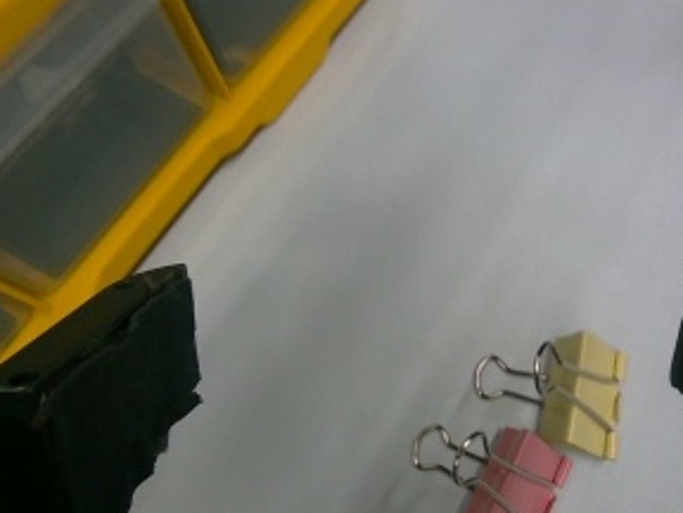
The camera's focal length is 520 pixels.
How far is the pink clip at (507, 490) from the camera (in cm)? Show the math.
Physical span ~ 3.0 cm
Edges: (476, 476), (552, 510)
Apparent span = sqrt((552 - 476)**2 + (510 - 476)**2) = 83 px
Distance = focal length * physical span / apparent span = 520 * 3.0 / 83 = 18.8 cm
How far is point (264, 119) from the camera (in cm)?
25.7
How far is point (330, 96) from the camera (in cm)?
26.9
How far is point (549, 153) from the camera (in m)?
0.248
